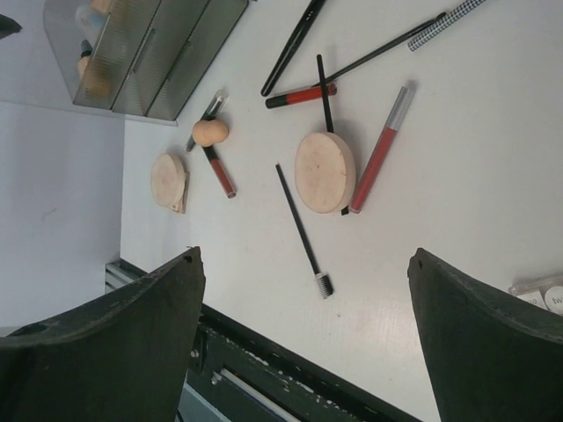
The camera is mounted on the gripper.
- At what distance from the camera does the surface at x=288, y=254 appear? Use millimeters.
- Approximately 473 millimeters.
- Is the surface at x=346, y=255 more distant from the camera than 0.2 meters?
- Yes
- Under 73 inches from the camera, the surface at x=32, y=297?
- Yes
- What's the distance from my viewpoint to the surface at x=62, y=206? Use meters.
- Roughly 0.812 meters from the viewpoint.
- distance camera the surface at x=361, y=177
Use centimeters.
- Somewhere near 38.0 centimeters.
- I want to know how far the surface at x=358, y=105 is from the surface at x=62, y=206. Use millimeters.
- That's roughly 684 millimeters.
